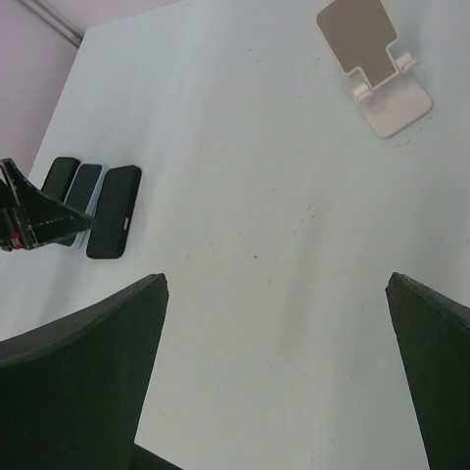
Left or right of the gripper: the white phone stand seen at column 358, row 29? right
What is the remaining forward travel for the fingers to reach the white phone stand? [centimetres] 30.7 cm
